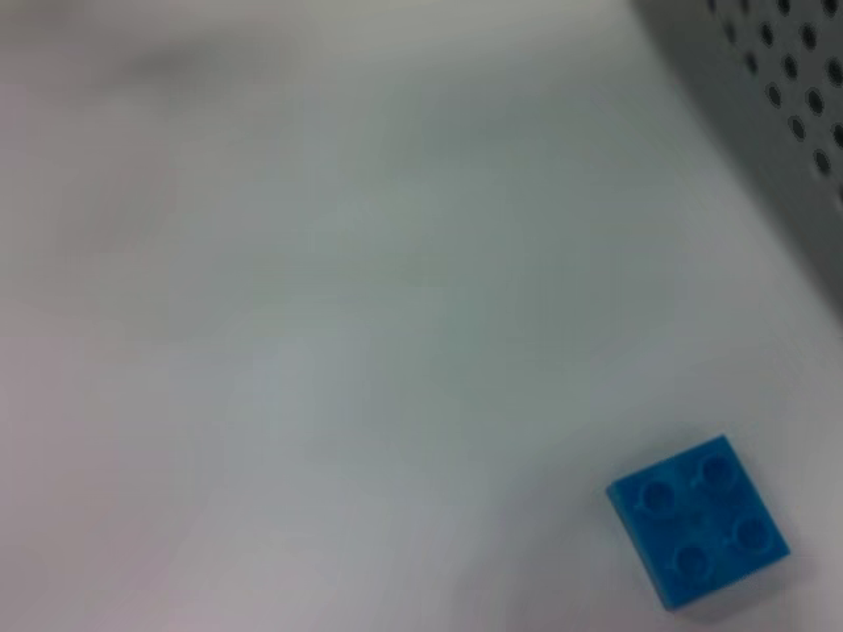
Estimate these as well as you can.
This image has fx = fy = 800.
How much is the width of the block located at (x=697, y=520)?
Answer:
About 3.3 centimeters
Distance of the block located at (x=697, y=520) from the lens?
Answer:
About 19.3 centimeters
